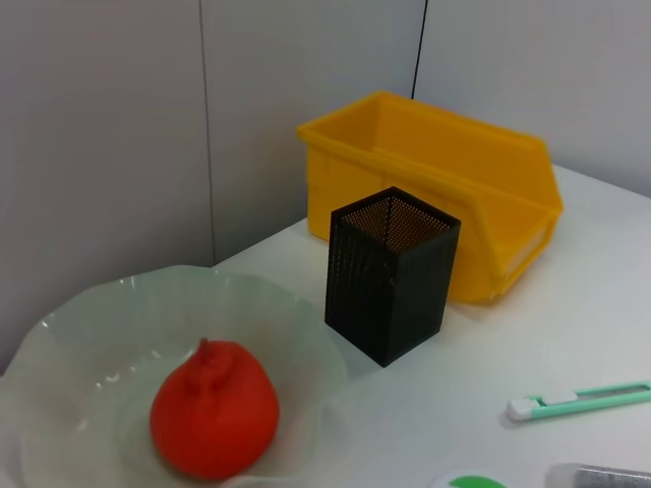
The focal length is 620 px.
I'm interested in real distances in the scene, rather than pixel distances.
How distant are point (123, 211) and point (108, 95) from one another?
10.2 cm

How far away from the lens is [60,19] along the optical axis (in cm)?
42.5

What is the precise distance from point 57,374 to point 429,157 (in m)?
0.401

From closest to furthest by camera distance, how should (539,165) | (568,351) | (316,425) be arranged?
(316,425) < (568,351) < (539,165)

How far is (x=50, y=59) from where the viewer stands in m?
0.429

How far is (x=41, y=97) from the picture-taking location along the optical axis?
434 millimetres

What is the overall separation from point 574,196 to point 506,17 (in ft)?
0.774

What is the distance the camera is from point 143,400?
443 millimetres

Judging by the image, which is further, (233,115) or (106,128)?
(233,115)

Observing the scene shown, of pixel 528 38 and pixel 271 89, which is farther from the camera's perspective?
pixel 528 38

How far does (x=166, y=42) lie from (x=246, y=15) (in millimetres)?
93

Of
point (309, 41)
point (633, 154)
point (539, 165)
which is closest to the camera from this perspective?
point (539, 165)

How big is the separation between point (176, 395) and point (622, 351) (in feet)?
1.181

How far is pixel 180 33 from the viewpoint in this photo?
0.507 m

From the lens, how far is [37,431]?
1.258 feet

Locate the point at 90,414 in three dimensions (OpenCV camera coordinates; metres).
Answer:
(-0.156, 0.115, 0.427)

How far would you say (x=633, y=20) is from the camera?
0.693 metres

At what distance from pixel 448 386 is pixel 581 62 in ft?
1.558

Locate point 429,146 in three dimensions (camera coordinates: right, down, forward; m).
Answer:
(0.113, -0.101, 0.629)

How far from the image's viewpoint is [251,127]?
62.0 cm

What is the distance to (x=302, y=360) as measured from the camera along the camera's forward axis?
0.435 meters

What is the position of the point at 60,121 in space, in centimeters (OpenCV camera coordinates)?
(-18.7, -9.1, 45.4)
